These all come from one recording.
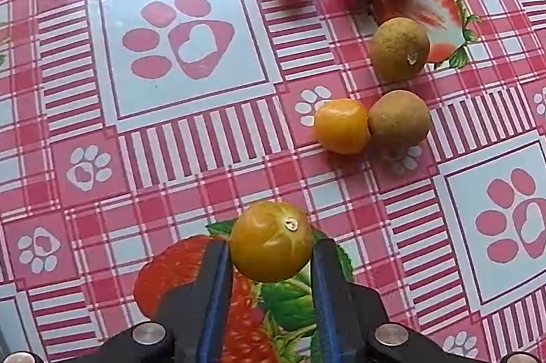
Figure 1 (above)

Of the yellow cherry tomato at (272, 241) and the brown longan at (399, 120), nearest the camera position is the yellow cherry tomato.
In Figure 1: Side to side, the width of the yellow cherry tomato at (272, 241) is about 2.3 cm.
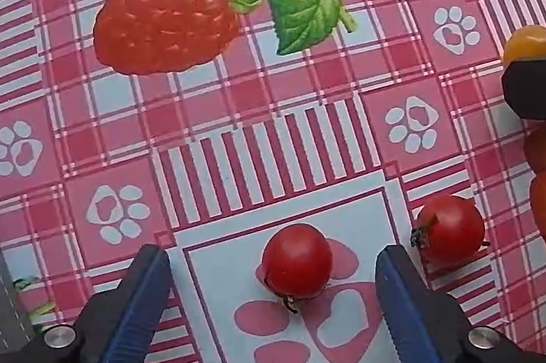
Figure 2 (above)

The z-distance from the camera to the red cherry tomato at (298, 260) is 11.4 cm.
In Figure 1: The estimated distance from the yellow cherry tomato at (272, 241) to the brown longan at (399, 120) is 7.9 cm.
